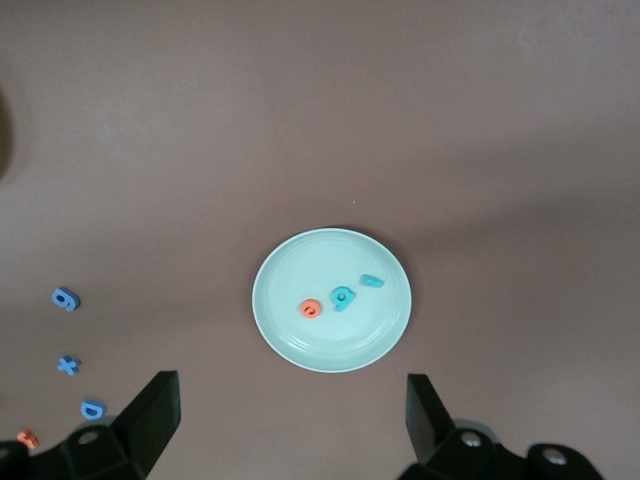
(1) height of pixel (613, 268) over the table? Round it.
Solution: 0 inches
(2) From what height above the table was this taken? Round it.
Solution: 18 inches
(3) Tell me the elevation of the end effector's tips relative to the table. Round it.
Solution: 13 inches
